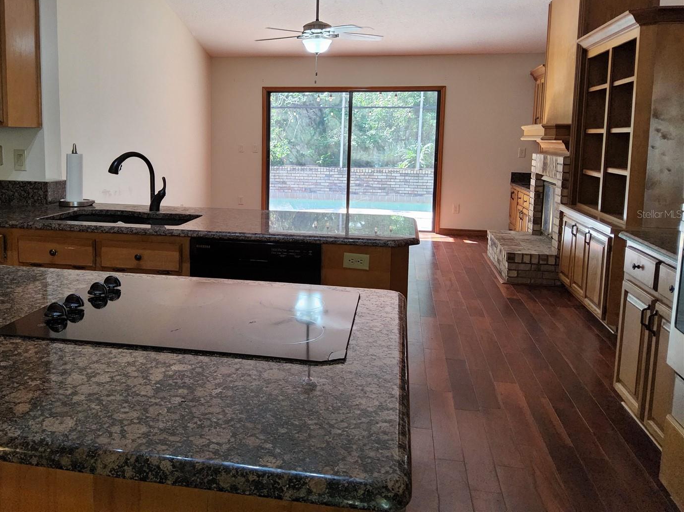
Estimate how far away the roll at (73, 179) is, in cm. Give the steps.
Opposite edges: (74, 152), (73, 201)
Actual size: about 29.4 cm
Size in the image = sqrt((74 - 73)^2 + (201 - 152)^2) = 49 px
Focal length: about 580 px
Depth = focal length * actual size / size in the image = 580 * 29.4 / 49 = 348.0 cm
